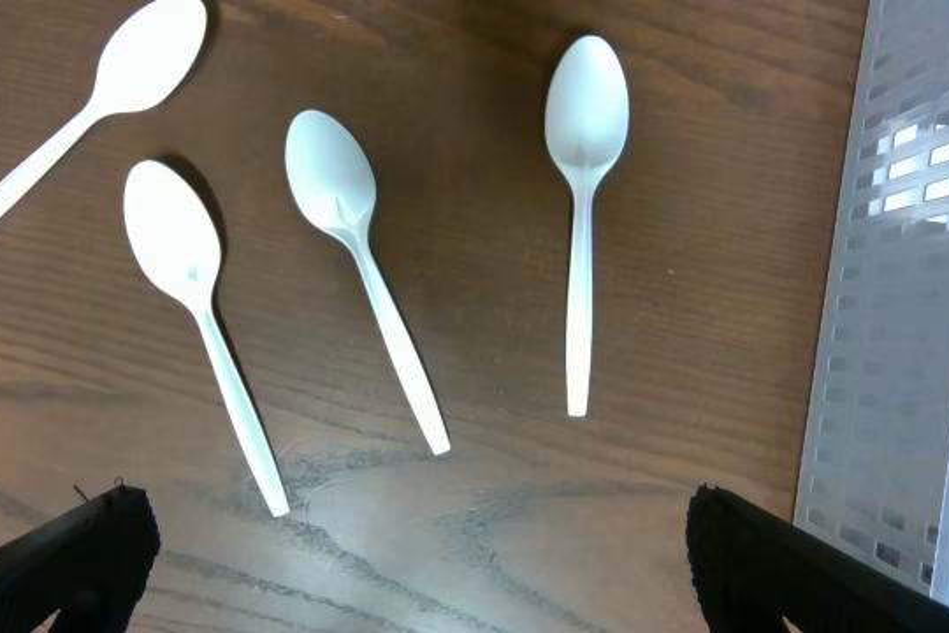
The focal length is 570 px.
Q: Trimming one side off the image so that the white handle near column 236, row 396 stays in, which side goes, the left or right?
A: right
Q: If the wrist camera were remounted upside down, on which side of the gripper would the white handle show up in its photos, right or left?
A: right
